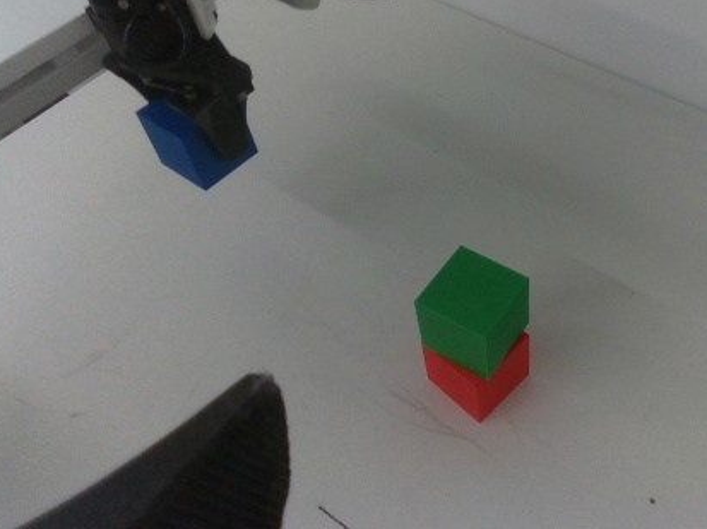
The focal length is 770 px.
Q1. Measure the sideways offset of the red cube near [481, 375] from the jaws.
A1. left by 0.5 centimetres

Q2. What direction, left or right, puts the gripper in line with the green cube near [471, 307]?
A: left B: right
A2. A

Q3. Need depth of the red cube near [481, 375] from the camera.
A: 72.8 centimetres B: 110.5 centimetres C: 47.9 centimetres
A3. C

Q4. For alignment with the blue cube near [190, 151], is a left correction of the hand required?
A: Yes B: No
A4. A

